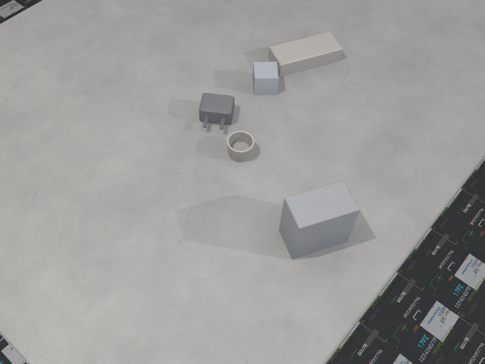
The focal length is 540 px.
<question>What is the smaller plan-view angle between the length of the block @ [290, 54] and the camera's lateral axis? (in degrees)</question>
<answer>22</answer>
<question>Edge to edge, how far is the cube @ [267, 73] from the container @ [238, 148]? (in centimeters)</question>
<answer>7.5</answer>
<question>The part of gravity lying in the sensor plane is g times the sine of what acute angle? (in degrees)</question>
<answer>35</answer>
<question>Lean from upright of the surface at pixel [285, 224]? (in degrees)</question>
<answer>0</answer>
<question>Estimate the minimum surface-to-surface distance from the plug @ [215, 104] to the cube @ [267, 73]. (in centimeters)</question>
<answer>3.4</answer>
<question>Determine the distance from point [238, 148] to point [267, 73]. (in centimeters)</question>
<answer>10.5</answer>
